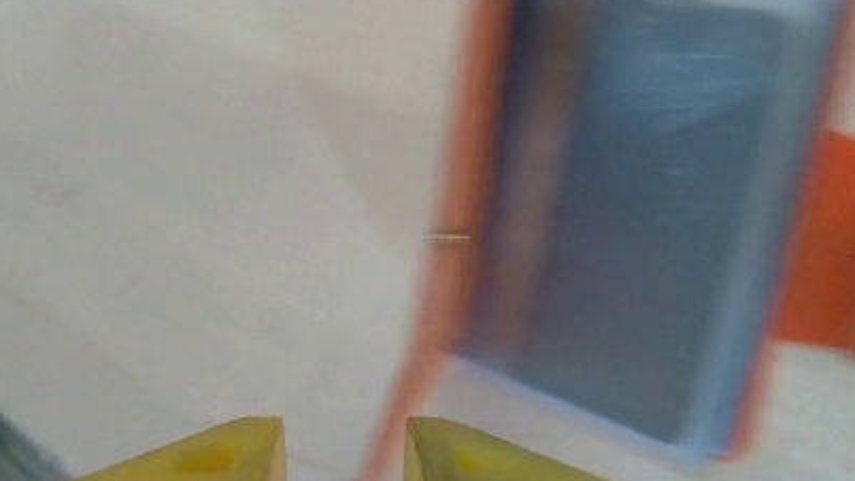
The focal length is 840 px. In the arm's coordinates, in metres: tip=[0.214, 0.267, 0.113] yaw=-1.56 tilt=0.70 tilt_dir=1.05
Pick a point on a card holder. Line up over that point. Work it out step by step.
Card holder: at (656, 201)
Where the gripper would land: (629, 264)
Gap right in the image ≈ 0.005 m
Gap up in the image ≈ 0.015 m
Image right, in the arm's axes = (cos(yaw), sin(yaw)) = (cos(-1.56), sin(-1.56)) = (0.011, -1.000)
Image up, in the arm's axes = (-sin(yaw), cos(yaw)) = (1.000, 0.011)
Move = gap right × image right + gap up × image up = 0.005 × (0.011, -1.000) + 0.015 × (1.000, 0.011) = (0.015, -0.005) m
Goal = tip + move = (0.214, 0.267) + (0.015, -0.005) = (0.229, 0.262) m
Length of the move = √(0.015² + (-0.005)²) = 0.016 m
Lined up before moving (within 0.02 m)? 0.016 < 0.02, so yes
